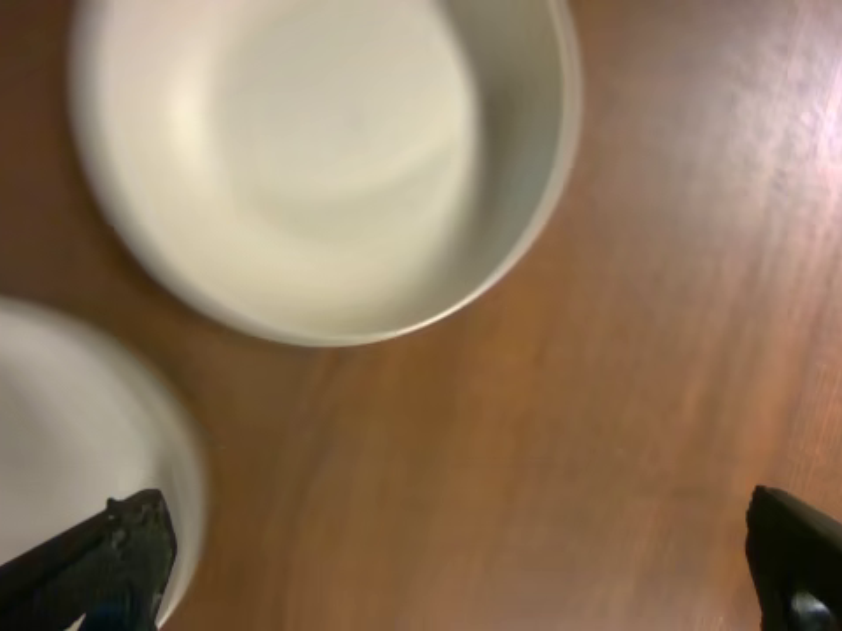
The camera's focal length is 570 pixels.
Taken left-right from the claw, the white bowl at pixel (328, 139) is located 2 inches left.
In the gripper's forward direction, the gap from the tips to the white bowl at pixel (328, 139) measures 9 inches.
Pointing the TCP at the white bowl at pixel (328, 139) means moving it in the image up.
